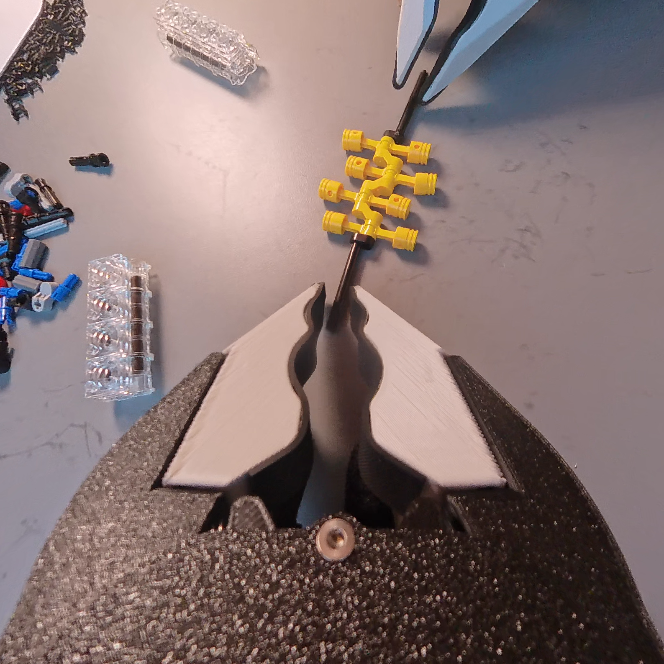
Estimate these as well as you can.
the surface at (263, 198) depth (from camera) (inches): 7.0
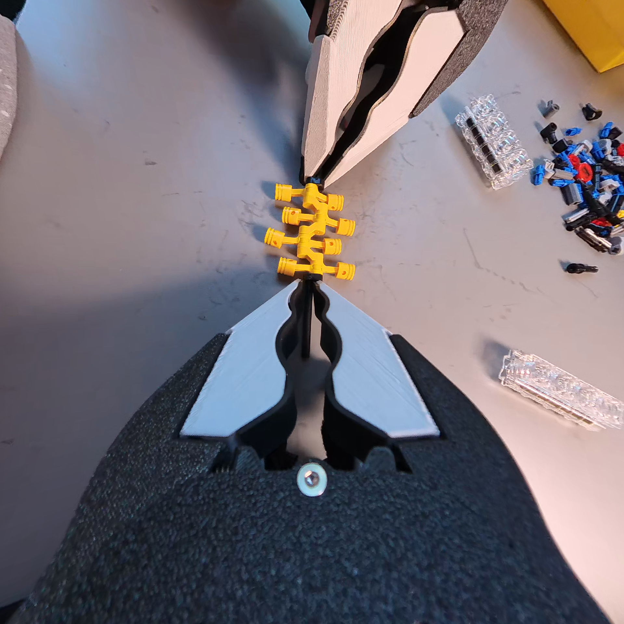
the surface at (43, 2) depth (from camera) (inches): 6.5
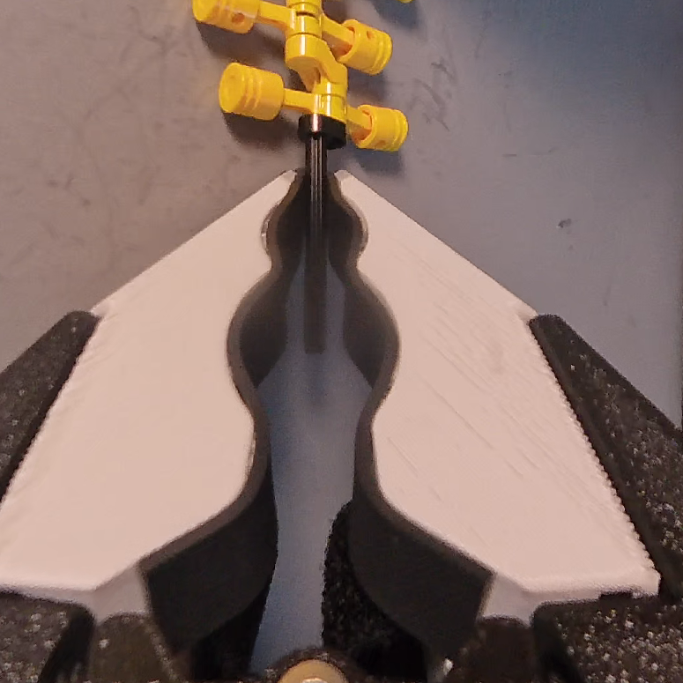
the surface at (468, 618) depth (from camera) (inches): 2.9
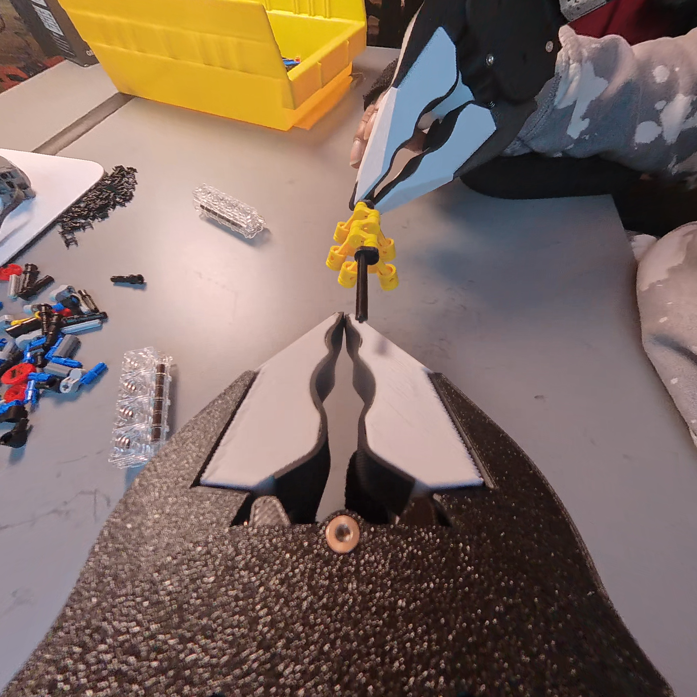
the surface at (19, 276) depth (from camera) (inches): 9.0
